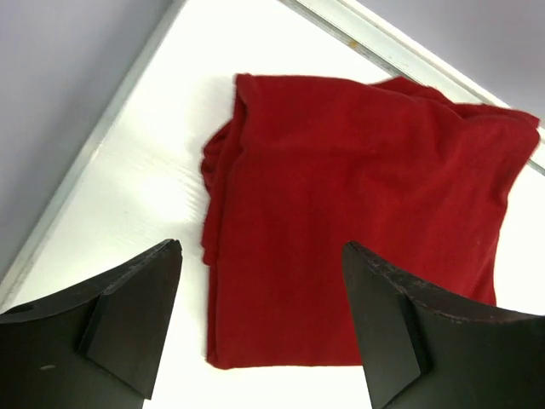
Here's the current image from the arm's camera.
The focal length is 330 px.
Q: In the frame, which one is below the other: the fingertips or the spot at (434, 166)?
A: The fingertips
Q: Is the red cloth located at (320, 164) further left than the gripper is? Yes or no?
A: No
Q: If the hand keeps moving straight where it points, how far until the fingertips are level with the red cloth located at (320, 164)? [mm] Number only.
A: 88
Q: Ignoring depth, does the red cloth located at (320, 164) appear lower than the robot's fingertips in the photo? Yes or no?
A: No
